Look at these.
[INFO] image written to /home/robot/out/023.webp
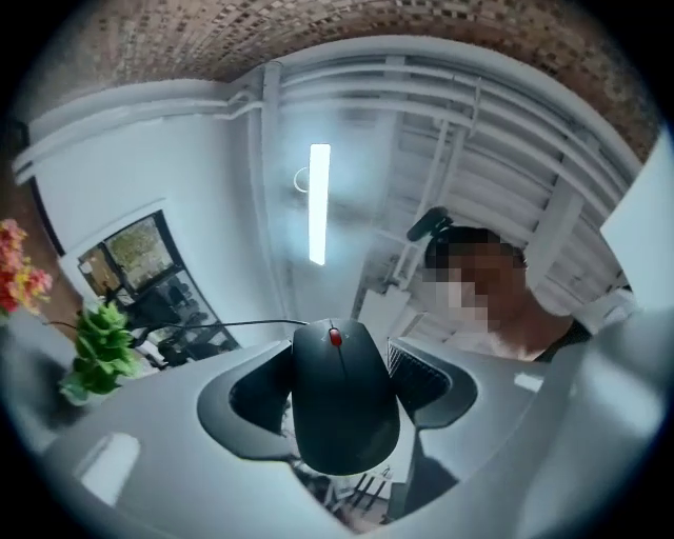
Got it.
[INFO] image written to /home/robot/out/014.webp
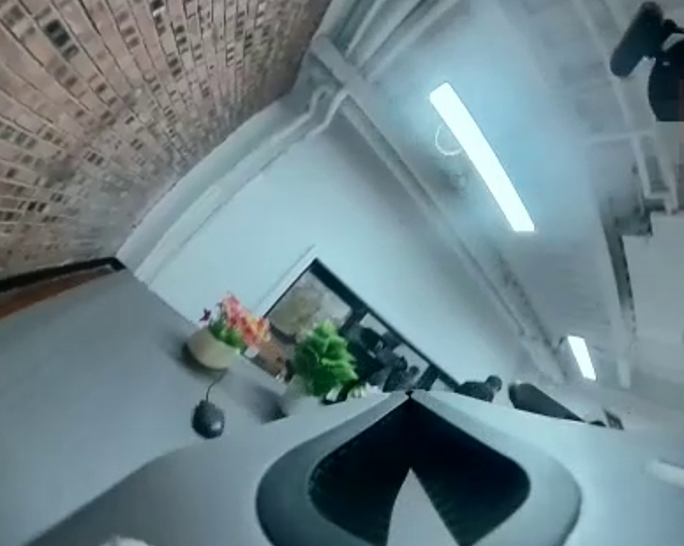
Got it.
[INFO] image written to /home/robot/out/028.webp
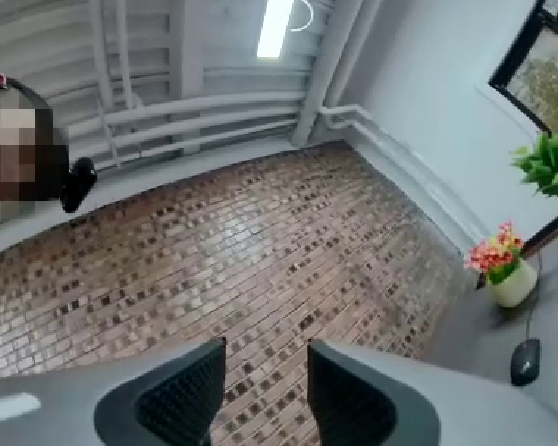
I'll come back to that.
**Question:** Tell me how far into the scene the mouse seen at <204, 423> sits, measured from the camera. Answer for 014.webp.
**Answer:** It's 0.45 meters away.

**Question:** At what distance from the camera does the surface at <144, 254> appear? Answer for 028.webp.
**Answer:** Its depth is about 1.20 meters.

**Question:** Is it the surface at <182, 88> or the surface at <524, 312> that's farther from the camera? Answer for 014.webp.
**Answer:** The surface at <524, 312> is the farther one.

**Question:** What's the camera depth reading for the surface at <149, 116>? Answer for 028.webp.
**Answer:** Maybe 1.27 meters.

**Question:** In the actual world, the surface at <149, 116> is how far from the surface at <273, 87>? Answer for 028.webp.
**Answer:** Around 1.51 meters.

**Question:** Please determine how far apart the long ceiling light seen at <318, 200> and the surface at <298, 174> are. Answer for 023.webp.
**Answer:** ~1.01 meters

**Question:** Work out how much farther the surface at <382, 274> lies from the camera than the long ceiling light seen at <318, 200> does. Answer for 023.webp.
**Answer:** Depth difference is 0.78 meters.

